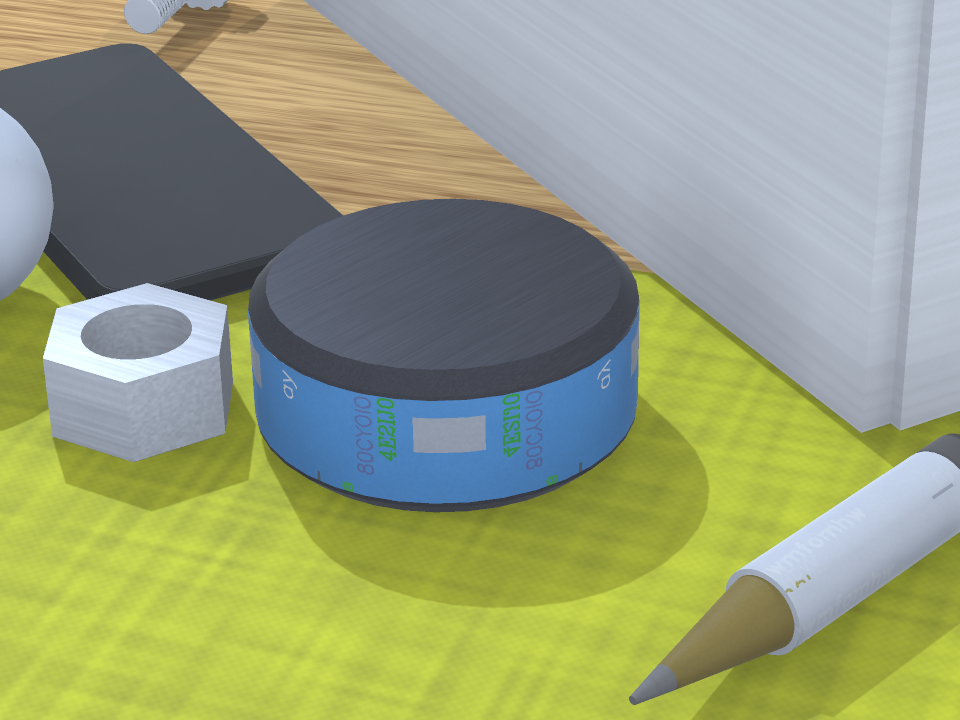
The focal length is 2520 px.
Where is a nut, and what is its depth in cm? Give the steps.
Pixel: (139, 390)
Endpoints: (45, 379), (231, 365)
Apparent size = √((231 − 45)² + (379 − 365)²) = 187 px
Actual size ≈ 4.1 cm
Distance from the camera = focal length × actual size ÷ apparent size = 2520 × 4.1 ÷ 187 = 55.3 cm
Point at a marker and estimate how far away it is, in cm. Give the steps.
Pixel: (821, 569)
Endpoints: (778, 544), (830, 621)
Apparent size = √((830 − 778)² + (621 − 544)²) = 93 px
Actual size ≈ 1.8 cm
Distance from the camera = focal length × actual size ÷ apparent size = 2520 × 1.8 ÷ 93 = 48.8 cm
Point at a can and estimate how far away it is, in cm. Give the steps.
Pixel: (445, 354)
Endpoints: (251, 355), (638, 355)
Apparent size = 638 − 251 = 387 px
Actual size ≈ 8.3 cm
Distance from the camera = focal length × actual size ÷ apparent size = 2520 × 8.3 ÷ 387 = 54.0 cm
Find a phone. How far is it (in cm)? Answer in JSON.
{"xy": [153, 177], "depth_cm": 64.8}
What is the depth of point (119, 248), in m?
0.615
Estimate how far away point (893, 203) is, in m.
0.526
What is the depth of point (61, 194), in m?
0.640
